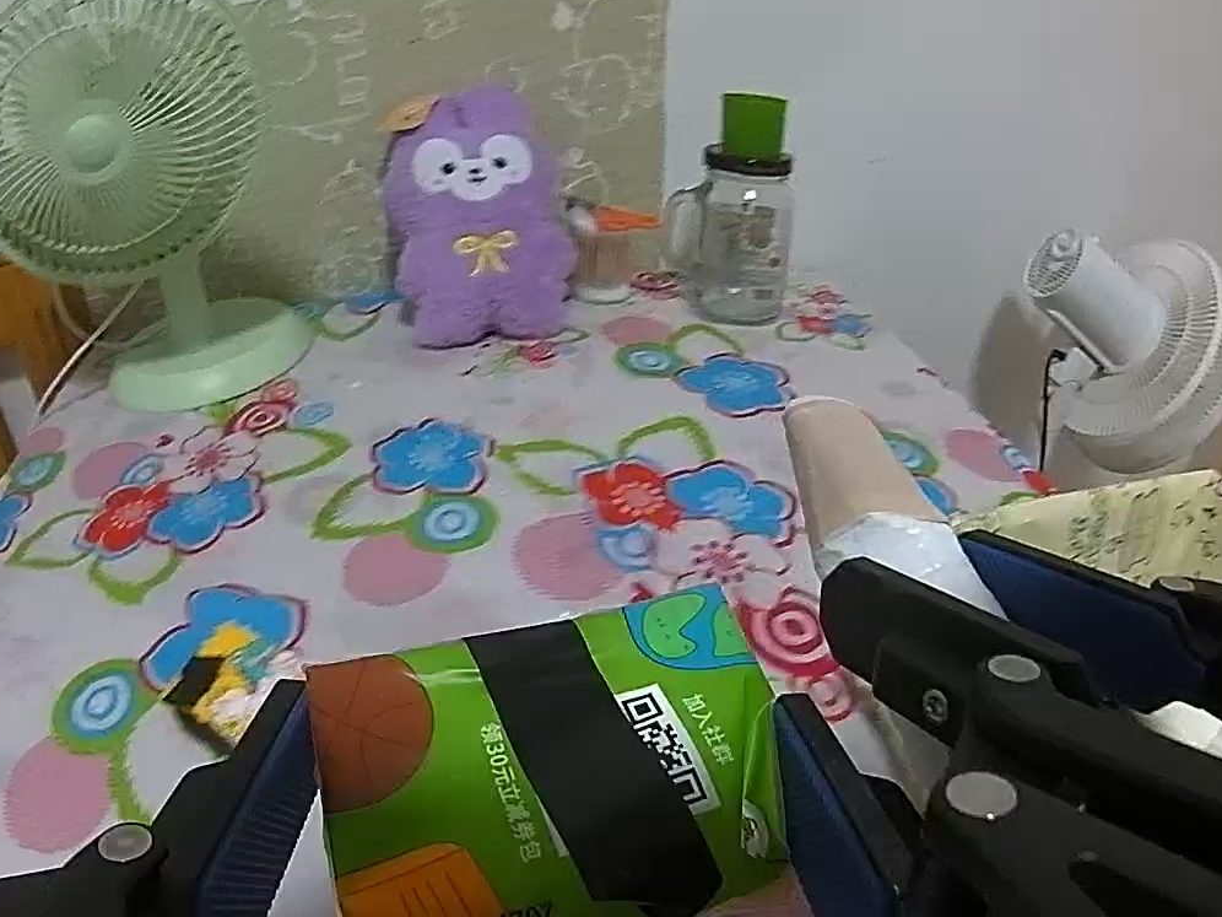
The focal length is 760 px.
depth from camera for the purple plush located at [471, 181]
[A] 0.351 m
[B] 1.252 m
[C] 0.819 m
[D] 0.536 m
D

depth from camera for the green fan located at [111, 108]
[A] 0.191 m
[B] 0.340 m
B

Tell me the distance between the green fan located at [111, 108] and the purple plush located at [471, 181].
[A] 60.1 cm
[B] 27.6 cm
B

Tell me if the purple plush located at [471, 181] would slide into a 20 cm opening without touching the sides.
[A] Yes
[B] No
A

